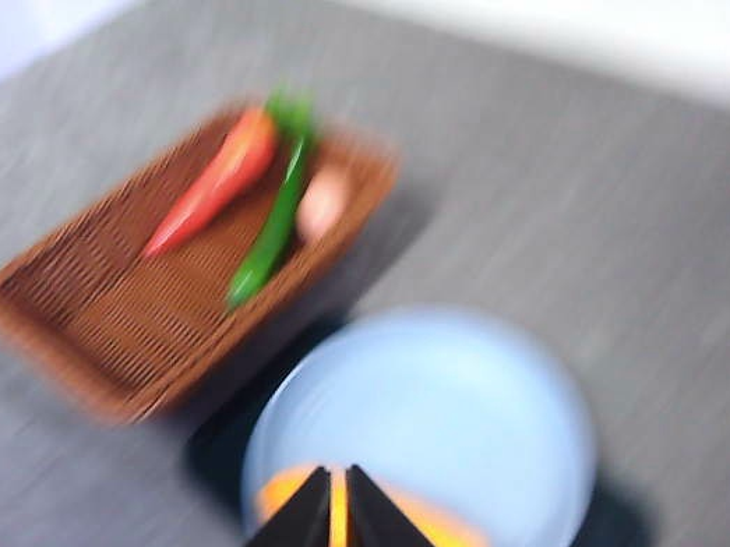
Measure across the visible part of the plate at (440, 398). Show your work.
Real span ≈ 19.4 cm
Opposite edges: (273, 396), (591, 488)
Span in the image = √((591 - 273)² + (488 - 396)²) = 331 px
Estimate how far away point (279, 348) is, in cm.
47.4
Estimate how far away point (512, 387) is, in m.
0.41
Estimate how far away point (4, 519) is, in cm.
40.9
